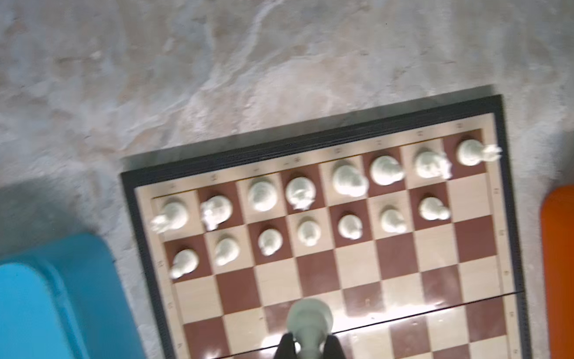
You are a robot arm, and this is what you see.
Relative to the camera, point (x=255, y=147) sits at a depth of 21.9 centimeters.
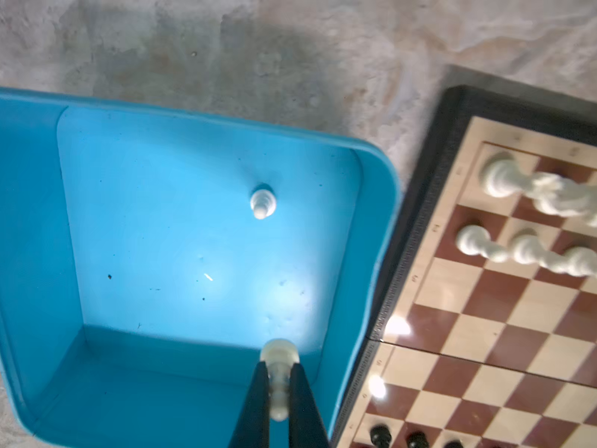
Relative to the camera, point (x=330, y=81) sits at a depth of 14.2 centimeters.
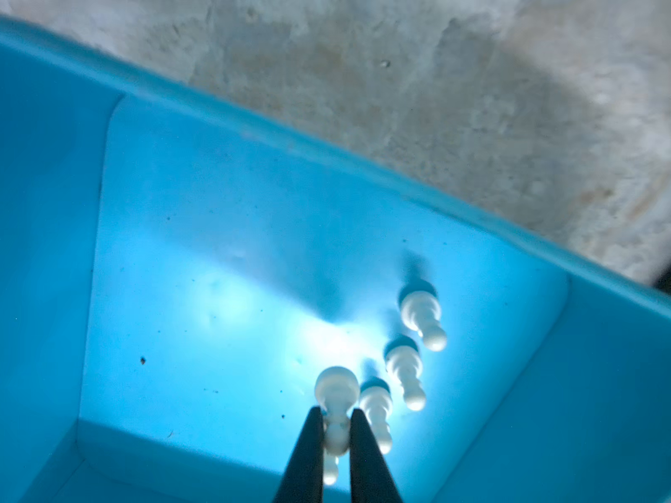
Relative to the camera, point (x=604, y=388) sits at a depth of 9.2 centimeters.
